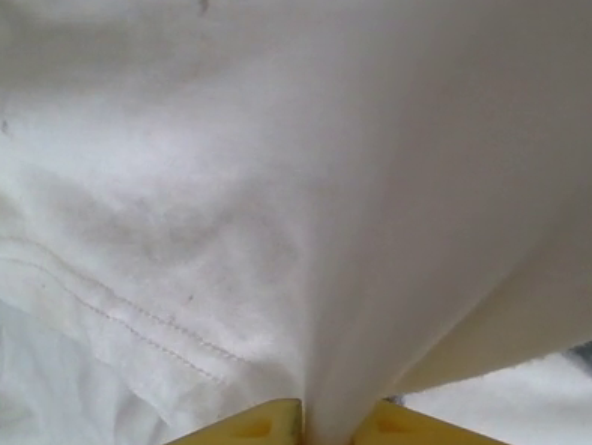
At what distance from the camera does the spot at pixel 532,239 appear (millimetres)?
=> 99 millimetres
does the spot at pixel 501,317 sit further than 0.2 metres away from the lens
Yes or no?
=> no
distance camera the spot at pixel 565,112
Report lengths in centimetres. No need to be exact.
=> 9 centimetres
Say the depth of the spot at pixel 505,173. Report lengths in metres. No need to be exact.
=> 0.10 metres
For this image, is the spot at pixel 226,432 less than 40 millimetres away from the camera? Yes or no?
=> no
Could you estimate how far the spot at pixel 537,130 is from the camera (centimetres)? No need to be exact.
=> 10 centimetres
